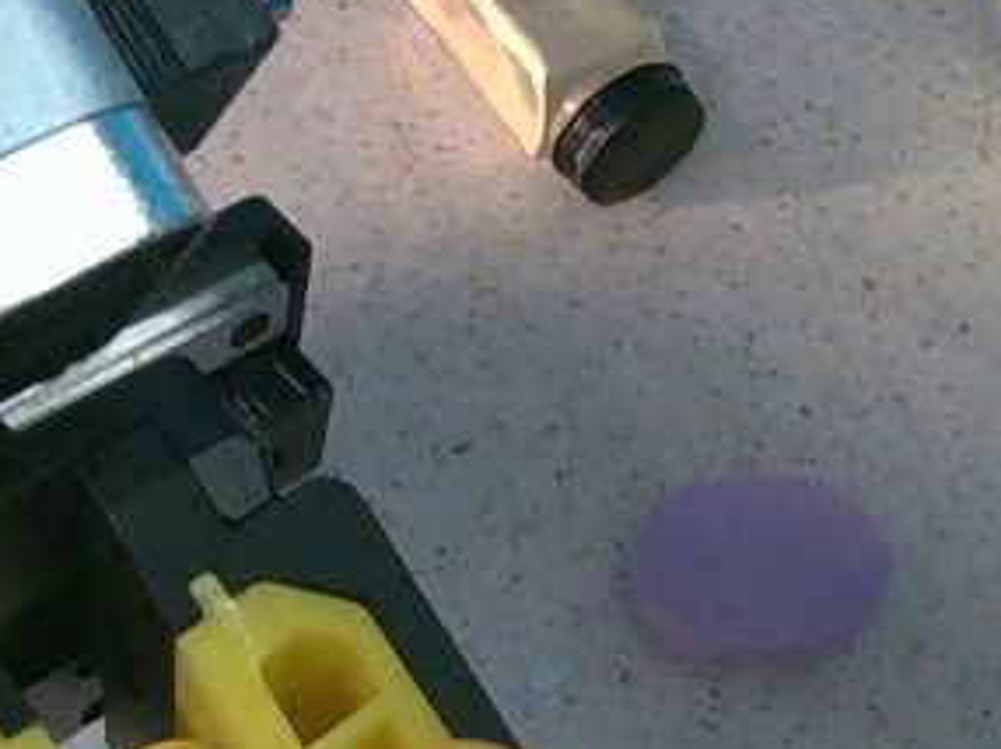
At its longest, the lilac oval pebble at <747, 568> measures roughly 6.0 cm.
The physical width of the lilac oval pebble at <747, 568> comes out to 4.3 cm.
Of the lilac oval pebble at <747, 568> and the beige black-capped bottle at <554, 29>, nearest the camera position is the lilac oval pebble.
